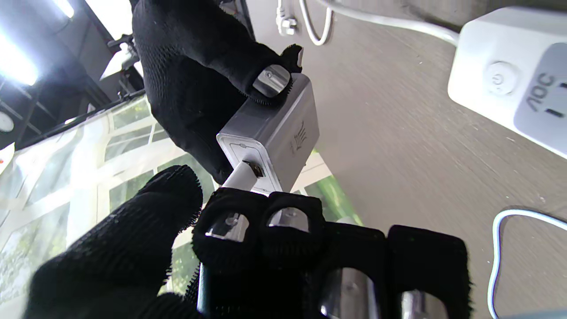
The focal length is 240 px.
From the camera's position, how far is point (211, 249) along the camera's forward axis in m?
0.065

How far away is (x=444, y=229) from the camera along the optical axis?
260 millimetres

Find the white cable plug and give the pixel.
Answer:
(241, 177)

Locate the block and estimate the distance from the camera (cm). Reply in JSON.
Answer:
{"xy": [277, 132], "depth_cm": 11.9}

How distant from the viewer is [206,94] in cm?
15.4

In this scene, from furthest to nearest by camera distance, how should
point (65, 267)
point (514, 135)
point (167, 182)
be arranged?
1. point (514, 135)
2. point (167, 182)
3. point (65, 267)

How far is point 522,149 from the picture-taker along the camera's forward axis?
0.497 ft

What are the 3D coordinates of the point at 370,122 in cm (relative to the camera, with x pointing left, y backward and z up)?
(-12.7, -32.7, 6.4)

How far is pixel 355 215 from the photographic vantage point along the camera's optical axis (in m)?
0.523

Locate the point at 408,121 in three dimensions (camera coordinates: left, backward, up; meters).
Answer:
(-0.137, -0.251, 0.049)

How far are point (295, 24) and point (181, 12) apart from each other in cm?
37.8

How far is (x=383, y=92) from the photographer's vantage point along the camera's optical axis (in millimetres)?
271

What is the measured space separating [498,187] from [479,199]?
25 millimetres

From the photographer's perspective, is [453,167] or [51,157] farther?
[51,157]

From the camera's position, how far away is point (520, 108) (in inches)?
4.55

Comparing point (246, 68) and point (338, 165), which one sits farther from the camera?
point (338, 165)

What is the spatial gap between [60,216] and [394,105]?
3.469 feet

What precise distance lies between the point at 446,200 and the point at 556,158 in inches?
4.41

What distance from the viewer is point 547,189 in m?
0.146
